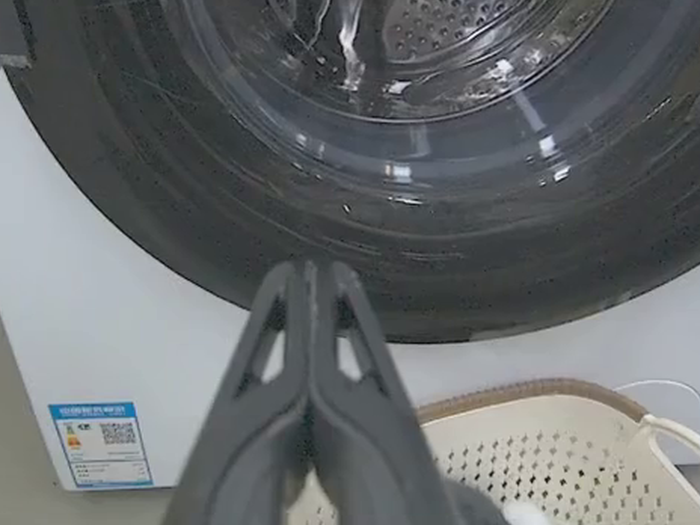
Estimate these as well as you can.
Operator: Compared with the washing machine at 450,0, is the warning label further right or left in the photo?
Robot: left
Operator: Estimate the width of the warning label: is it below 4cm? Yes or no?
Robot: no
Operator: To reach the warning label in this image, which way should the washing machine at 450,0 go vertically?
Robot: down
